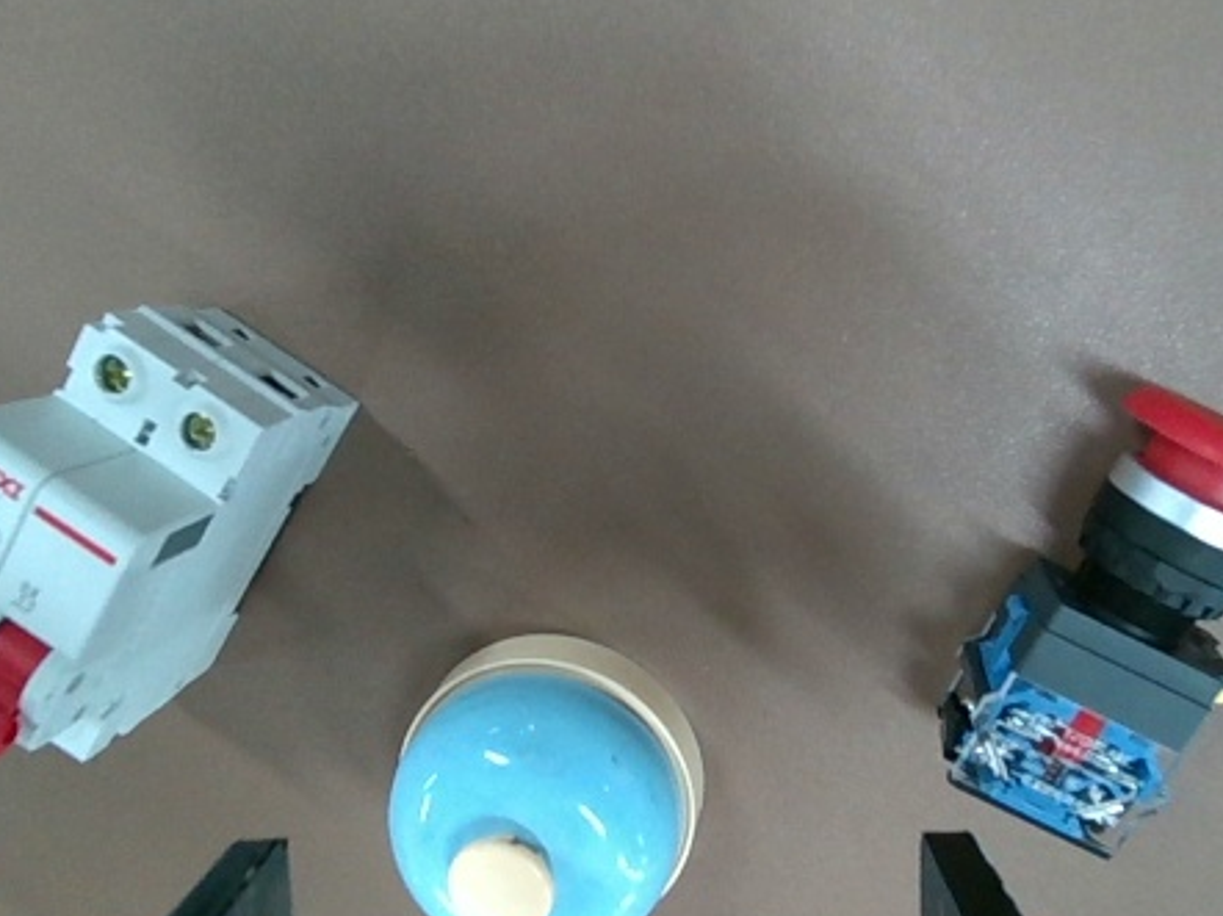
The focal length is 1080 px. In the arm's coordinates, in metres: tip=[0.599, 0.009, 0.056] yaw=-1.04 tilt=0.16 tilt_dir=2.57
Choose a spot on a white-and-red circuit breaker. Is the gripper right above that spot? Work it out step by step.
White-and-red circuit breaker: pixel (89, 527)
Going straight down, the gripper lands at: (654, 721)
Offset right in the image ≈ -0.078 m
Offset up in the image ≈ 0.051 m
Image right, in the arm's axes = (cos(yaw), sin(yaw)) = (cos(-1.04), sin(-1.04)) = (0.506, -0.862)
Image up, in the arm's axes = (-sin(yaw), cos(yaw)) = (0.862, 0.506)
Move = offset right · image right + offset up · image up = -0.078 · (0.506, -0.862) + 0.051 · (0.862, 0.506) = (0.004, 0.093) m
Target = tip + move = (0.599, 0.009) + (0.004, 0.093) = (0.603, 0.102) m
Distance to move = √(0.004² + 0.093²) = 0.093 m
Lined up (within 0.02 m)? 0.093 ≥ 0.02, so no
